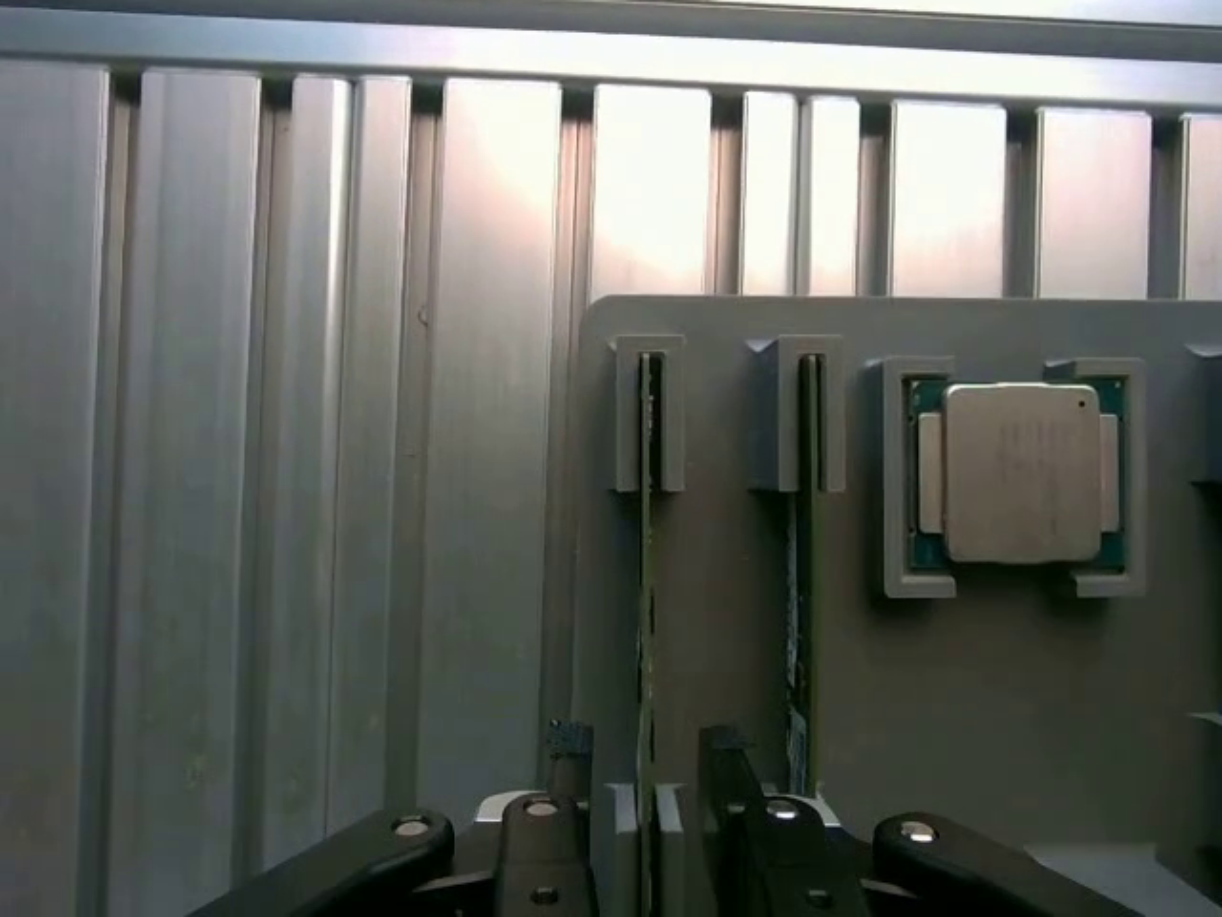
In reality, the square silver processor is four centimetres wide.
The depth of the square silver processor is eighteen centimetres.
